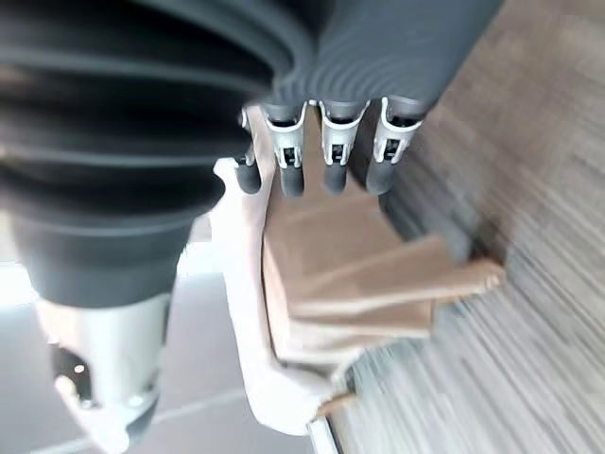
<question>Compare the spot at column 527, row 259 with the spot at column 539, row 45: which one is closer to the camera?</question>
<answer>spot at column 539, row 45</answer>
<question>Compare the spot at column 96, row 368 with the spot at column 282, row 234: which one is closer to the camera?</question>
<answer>spot at column 96, row 368</answer>
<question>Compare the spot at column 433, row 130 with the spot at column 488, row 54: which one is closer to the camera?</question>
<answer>spot at column 488, row 54</answer>
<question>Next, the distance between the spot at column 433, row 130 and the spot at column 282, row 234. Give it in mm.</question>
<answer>485</answer>
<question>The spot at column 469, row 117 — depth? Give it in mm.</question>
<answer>674</answer>
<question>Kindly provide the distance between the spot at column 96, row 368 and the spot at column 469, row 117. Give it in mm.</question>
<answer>813</answer>
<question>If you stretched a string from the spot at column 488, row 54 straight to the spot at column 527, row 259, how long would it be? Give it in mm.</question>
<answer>427</answer>
